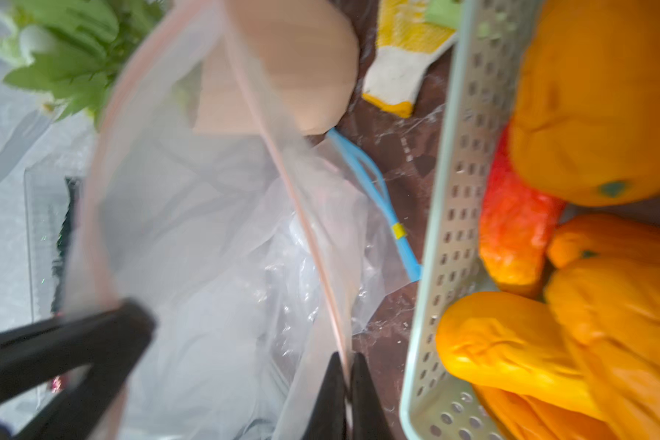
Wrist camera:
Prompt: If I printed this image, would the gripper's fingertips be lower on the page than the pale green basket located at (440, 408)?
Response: No.

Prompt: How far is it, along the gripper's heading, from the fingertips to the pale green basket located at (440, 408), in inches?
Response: Something like 2.2 inches.

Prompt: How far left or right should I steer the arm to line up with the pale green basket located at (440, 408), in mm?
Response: 76 millimeters to the right, approximately.

